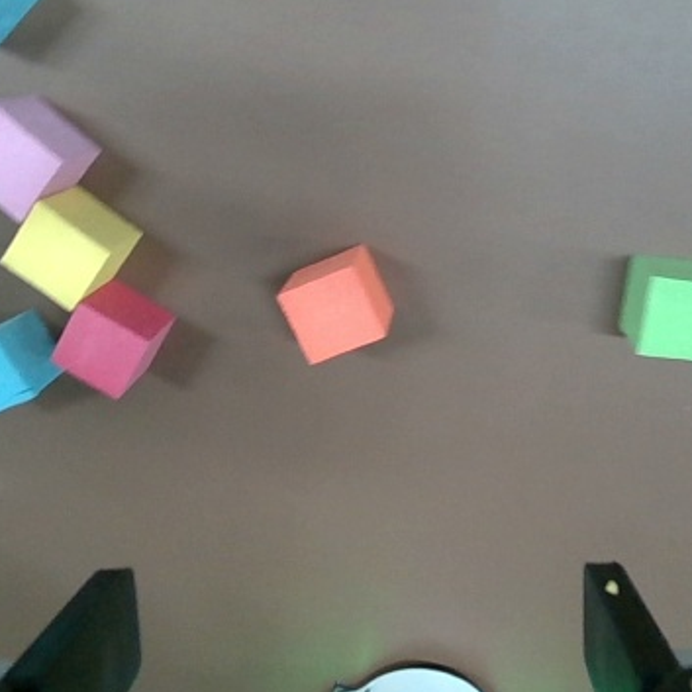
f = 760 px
Teleop check — nudging the hand 200 millimetres forward, would it still be short of the orange block?

yes

How far up or down in the gripper frame must the TCP shift to be aligned with the orange block? Measure in mm. Positive means up.

+11

Question for the scene: gripper goes 300 millimetres ahead in its facing direction — is the green cube still beyond it?

yes

Give the lateral move that would center the gripper on the green cube. Measure in mm. Use signs: + is right.

+204

